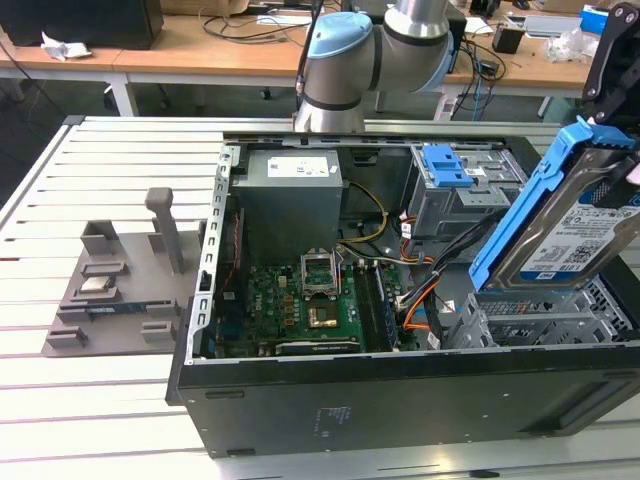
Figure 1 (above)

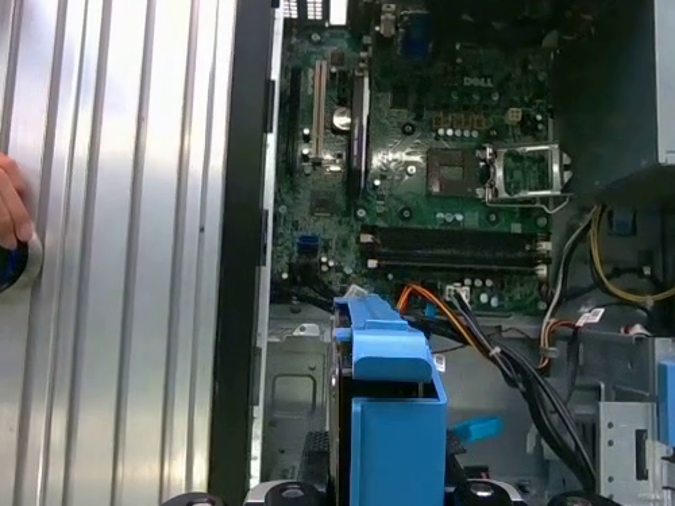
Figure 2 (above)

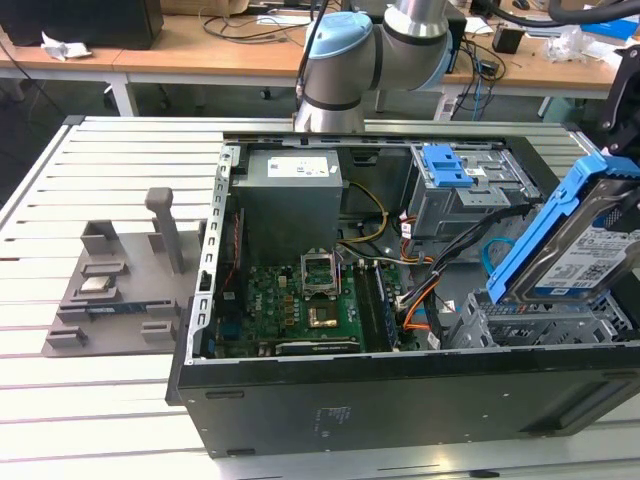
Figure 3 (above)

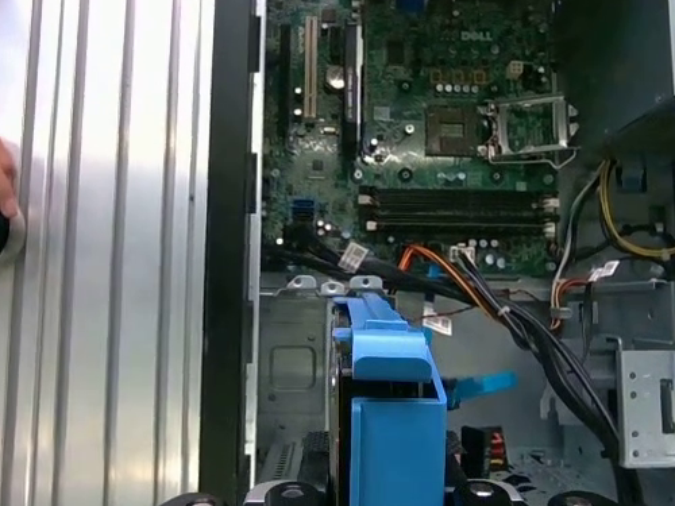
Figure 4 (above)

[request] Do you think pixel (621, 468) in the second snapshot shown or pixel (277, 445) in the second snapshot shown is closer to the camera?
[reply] pixel (621, 468) in the second snapshot shown
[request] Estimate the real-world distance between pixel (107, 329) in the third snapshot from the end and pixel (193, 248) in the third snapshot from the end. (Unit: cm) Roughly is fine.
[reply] 10
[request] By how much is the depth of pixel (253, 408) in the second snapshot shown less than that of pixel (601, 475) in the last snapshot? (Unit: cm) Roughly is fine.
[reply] 8
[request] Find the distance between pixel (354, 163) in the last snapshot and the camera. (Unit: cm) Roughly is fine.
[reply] 43
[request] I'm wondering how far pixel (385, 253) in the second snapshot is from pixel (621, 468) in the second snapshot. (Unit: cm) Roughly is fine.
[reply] 22
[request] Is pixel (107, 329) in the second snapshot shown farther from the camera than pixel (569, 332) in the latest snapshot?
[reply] yes
